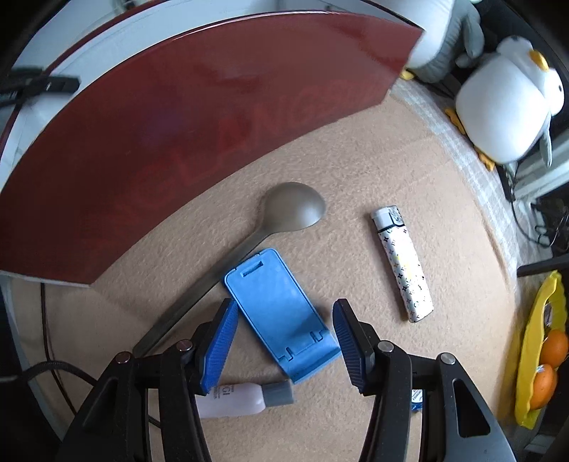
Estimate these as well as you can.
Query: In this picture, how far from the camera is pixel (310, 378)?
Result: About 11.8 cm from the camera.
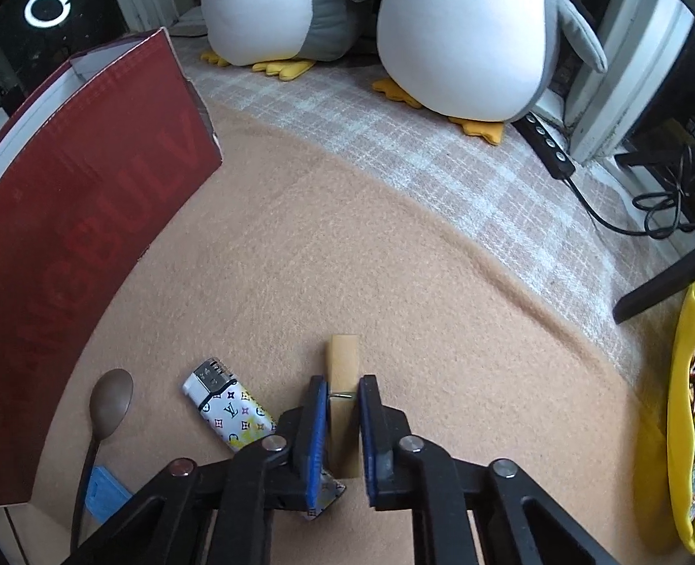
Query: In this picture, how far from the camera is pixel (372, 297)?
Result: About 14.1 cm from the camera.
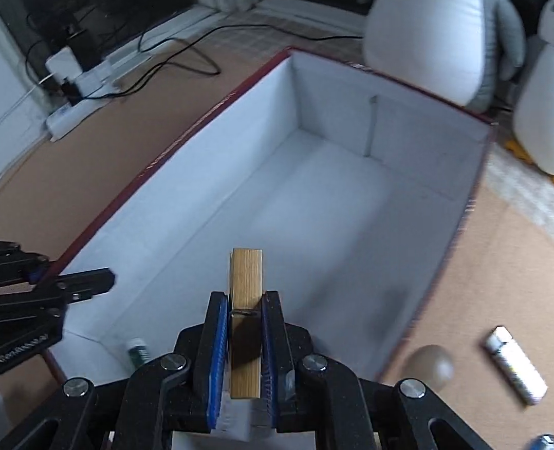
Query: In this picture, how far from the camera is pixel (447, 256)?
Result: About 14.7 cm from the camera.
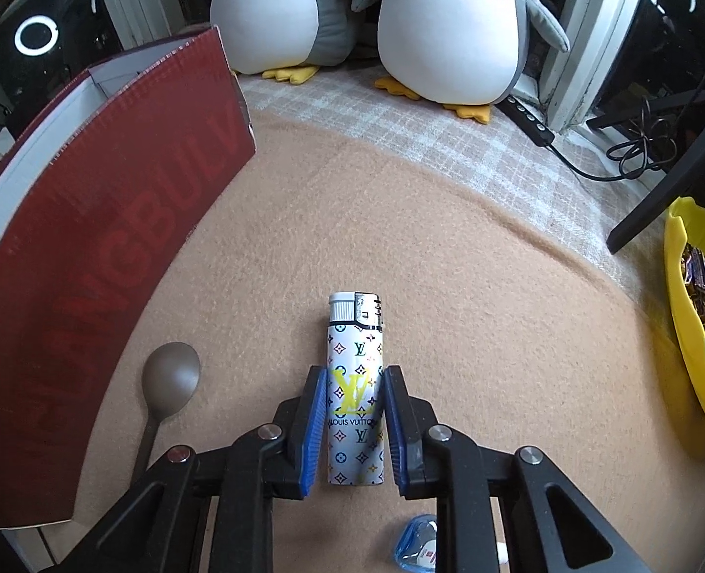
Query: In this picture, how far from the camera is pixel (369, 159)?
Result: About 19.0 cm from the camera.
